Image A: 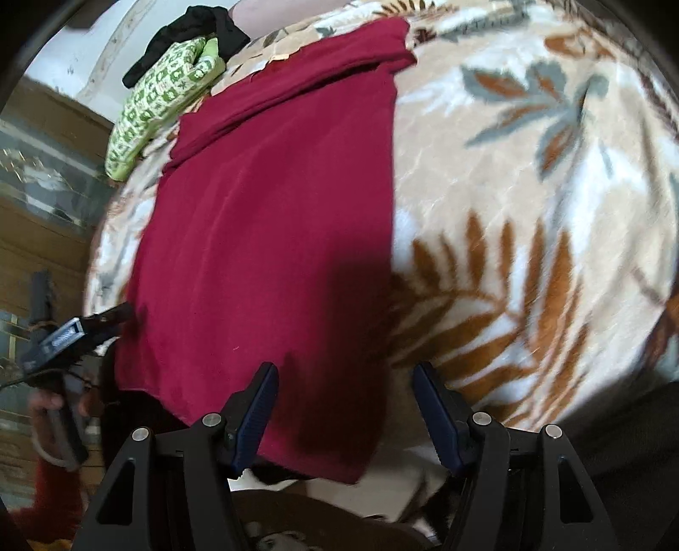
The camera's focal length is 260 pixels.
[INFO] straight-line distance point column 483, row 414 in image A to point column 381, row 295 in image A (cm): 7.3
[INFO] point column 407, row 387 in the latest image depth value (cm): 11.7
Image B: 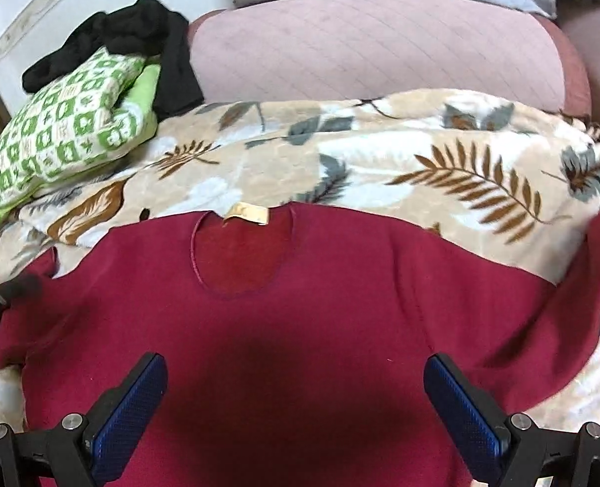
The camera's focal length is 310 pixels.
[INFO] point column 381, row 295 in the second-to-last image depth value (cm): 12.5
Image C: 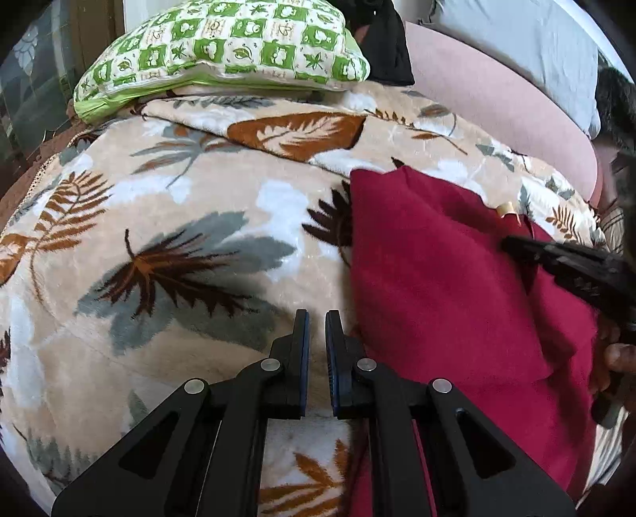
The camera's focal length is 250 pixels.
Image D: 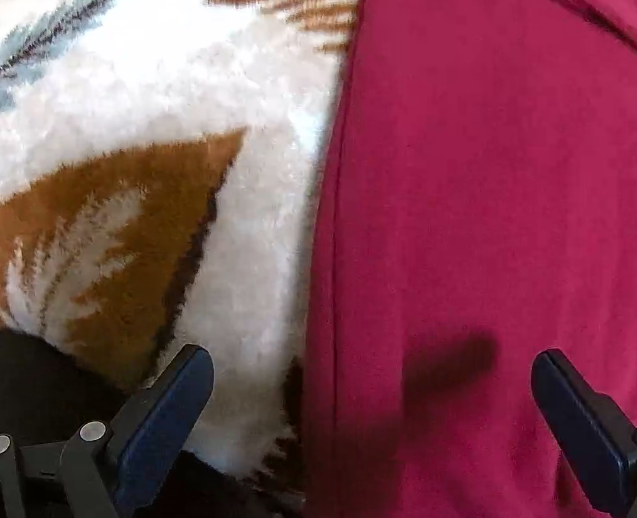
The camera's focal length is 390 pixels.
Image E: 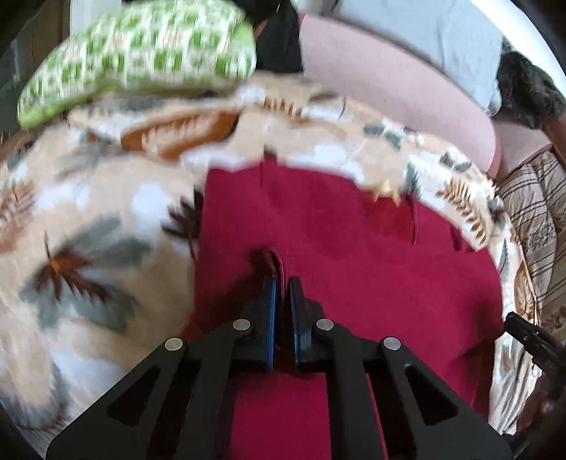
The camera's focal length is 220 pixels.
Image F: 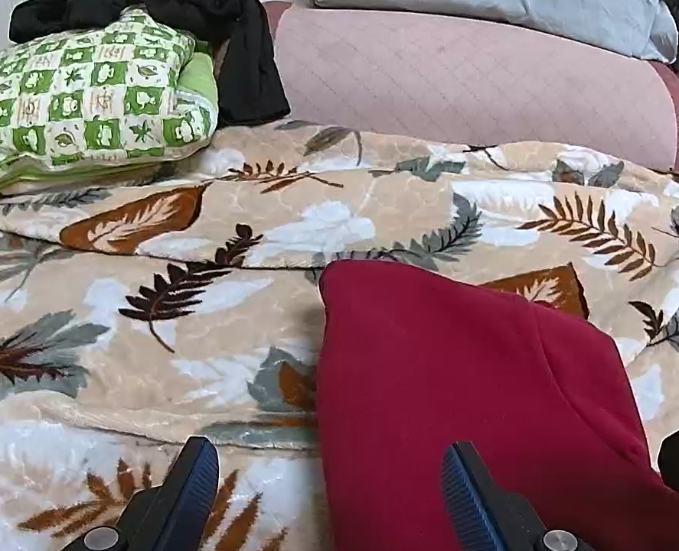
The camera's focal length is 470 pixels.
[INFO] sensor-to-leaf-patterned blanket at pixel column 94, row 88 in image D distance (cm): 12.5
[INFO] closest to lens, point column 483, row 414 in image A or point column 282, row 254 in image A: point column 483, row 414 in image A
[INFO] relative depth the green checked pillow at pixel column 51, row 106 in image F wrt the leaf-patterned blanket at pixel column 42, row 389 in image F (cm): 17.0
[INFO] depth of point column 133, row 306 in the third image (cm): 13.2
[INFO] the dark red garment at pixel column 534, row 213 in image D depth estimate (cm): 13.6
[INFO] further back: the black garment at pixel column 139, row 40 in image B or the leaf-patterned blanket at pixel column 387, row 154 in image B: black garment
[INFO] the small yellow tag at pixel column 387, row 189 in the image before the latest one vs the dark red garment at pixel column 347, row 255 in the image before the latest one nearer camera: dark red garment
